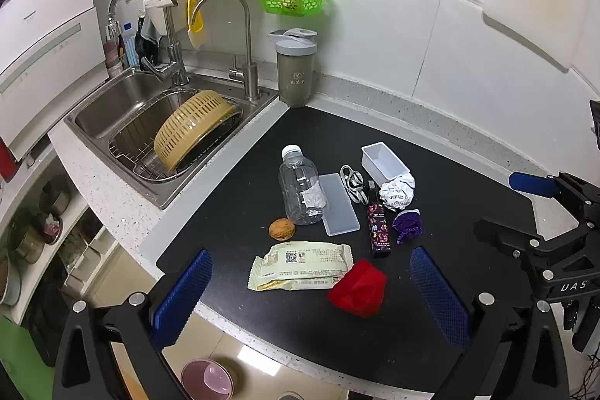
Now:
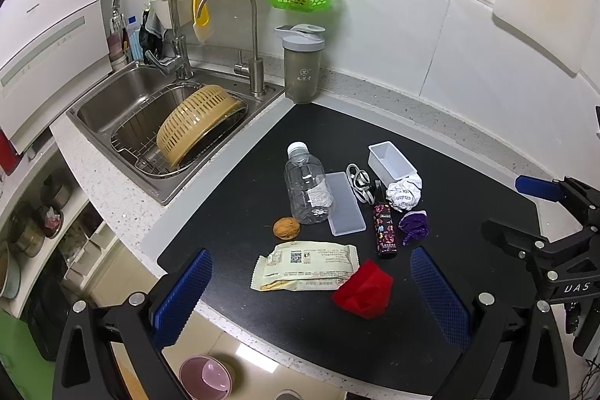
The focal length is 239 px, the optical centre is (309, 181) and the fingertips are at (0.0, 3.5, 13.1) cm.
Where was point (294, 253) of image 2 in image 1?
[289, 253]
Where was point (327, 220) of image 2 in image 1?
[321, 221]
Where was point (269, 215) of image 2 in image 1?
[265, 216]
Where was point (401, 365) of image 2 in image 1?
[398, 363]
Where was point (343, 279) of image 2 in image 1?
[337, 278]
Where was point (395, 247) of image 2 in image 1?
[389, 246]
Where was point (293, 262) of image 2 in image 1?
[288, 262]
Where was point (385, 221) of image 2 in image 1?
[379, 220]
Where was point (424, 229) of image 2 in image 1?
[417, 227]
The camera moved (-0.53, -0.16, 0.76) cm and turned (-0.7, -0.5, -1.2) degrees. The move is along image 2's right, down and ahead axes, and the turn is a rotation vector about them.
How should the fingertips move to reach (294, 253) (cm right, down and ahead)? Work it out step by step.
Same point in image 1: (289, 253)
Lens distortion: small
Corrected for the turn = (289, 253) rotated by (0.7, 0.5, 1.2) degrees = (290, 249)
Parallax in x = 290 - 294 = -4 px, too small to triangulate
Depth by eye ≈ 28.2 cm
Right of the camera ≈ -1.9 cm
Down from the camera ≈ 8.8 cm
Offset = (right, down, depth) - fingertips = (-1.9, 8.8, 28.2) - (0.0, 3.5, 13.1) = (-1.9, 5.3, 15.1) cm
Is that point where the fingertips would close? no
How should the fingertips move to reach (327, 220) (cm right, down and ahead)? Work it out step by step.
Same point in image 1: (321, 221)
Lens distortion: small
Corrected for the turn = (321, 221) rotated by (0.7, 0.5, 1.2) degrees = (322, 218)
Parallax in x = 322 - 327 = -5 px, too small to triangulate
Depth by eye ≈ 34.2 cm
Right of the camera = (x - centre x) × depth / focal length = (327 - 309) × 34.2 / 239 = 2.6 cm
Down from the camera = (y - centre y) × depth / focal length = (220 - 181) × 34.2 / 239 = 5.6 cm
Offset = (right, down, depth) - fingertips = (2.6, 5.6, 34.2) - (0.0, 3.5, 13.1) = (2.6, 2.1, 21.1) cm
Is that point where the fingertips would close? no
